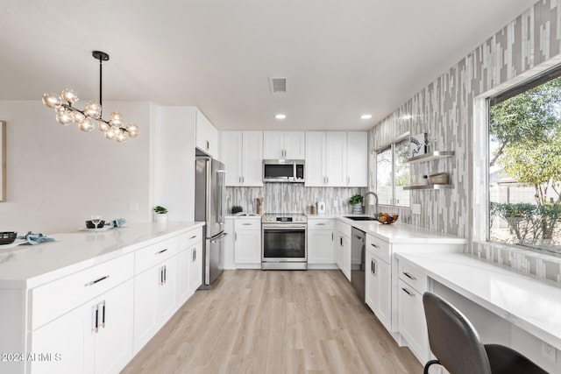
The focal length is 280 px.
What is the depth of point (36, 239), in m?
1.845
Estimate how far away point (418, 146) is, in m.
2.969
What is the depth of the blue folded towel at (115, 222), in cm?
277.1
